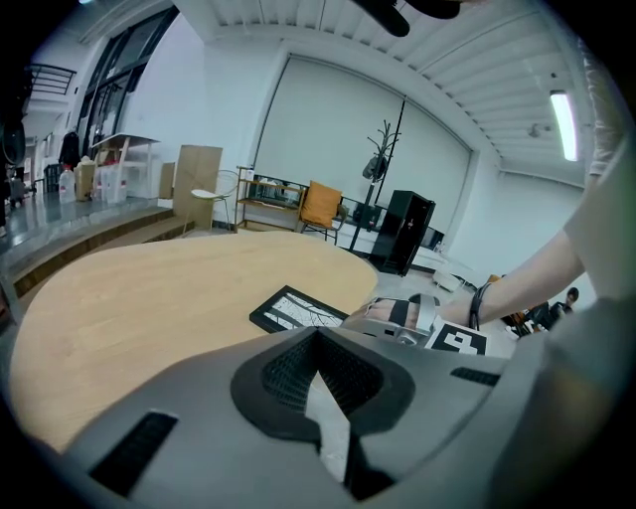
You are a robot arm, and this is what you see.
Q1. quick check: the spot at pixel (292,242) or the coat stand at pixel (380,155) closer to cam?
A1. the spot at pixel (292,242)

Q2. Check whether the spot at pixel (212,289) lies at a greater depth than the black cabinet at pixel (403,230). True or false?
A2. false

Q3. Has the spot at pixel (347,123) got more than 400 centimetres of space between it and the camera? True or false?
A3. false

